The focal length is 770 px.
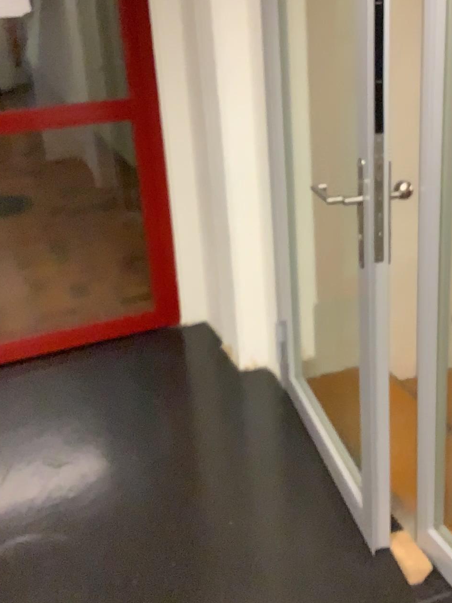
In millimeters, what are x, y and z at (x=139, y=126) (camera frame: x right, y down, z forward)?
(-379, -760, 3318)

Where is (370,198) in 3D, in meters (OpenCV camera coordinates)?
(0.36, -0.25, 1.86)

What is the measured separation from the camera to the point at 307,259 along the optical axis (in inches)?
117

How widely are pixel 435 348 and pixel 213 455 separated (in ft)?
3.55

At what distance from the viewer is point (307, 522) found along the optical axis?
239cm

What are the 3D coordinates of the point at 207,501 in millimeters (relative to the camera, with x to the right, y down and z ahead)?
(-59, 631, 2514)

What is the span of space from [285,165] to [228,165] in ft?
0.78

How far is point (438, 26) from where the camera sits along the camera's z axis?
63.5 inches

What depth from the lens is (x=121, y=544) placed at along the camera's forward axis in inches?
93.3

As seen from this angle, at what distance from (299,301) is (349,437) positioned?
0.61 m

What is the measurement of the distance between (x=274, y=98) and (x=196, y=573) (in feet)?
5.00

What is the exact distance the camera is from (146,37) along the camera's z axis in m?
3.16

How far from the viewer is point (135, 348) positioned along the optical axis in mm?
3539

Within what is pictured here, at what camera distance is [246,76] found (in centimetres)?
267

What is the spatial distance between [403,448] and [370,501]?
22cm

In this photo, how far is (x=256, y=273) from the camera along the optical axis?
3.01 m

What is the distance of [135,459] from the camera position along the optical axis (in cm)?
276

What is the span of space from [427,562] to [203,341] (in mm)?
1632
